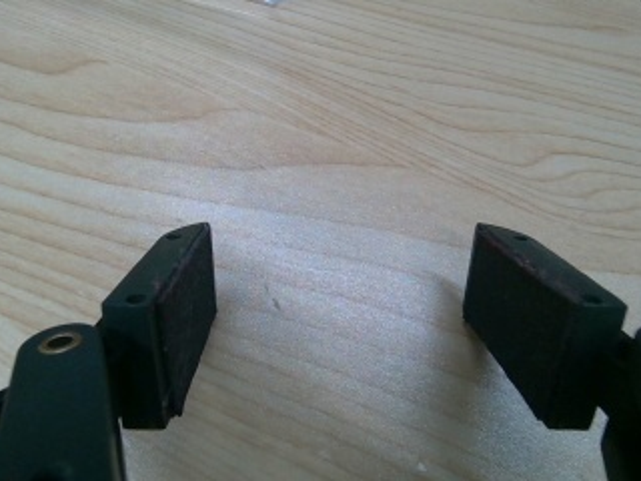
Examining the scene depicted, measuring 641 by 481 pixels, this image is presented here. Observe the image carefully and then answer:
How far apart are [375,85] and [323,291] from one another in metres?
0.076

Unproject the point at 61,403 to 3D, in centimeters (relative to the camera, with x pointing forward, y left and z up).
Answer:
(5.1, 3.1, -2.0)

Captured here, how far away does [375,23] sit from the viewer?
0.162 m

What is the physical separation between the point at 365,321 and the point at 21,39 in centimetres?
15.9

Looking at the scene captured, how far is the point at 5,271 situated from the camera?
0.111 meters

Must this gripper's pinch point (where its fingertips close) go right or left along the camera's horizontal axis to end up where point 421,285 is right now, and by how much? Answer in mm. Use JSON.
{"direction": "right", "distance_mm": 21}

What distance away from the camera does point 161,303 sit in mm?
65

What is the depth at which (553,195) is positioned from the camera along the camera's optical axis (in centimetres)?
12.9

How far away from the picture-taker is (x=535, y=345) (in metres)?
0.074

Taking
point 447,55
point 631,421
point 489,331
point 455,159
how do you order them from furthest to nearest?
point 447,55 > point 455,159 > point 489,331 > point 631,421

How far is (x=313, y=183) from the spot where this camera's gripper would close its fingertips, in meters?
0.029

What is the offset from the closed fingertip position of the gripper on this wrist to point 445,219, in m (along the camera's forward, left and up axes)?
(0.011, -0.030, 0.012)

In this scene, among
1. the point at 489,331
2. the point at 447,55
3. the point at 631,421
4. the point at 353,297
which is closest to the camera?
the point at 631,421

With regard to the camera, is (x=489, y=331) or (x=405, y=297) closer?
(x=489, y=331)

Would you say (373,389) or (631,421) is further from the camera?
(373,389)

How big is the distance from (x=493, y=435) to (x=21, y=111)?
6.51 inches

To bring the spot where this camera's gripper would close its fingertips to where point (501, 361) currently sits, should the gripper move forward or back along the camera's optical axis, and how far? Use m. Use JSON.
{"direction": "back", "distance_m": 0.028}

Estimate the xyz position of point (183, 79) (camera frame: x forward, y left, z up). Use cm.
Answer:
(14.6, 4.7, 5.5)

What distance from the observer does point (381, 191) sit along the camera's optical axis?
0.127 m

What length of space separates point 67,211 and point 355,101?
0.094 metres

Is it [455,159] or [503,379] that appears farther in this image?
[455,159]

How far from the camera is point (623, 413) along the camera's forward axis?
2.49 inches

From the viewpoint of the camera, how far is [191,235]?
86 mm

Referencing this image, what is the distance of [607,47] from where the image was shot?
16.0cm

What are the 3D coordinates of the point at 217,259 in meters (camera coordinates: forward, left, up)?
(0.115, 0.028, -0.005)

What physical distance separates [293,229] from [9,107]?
4.10 inches

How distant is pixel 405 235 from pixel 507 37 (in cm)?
9.5
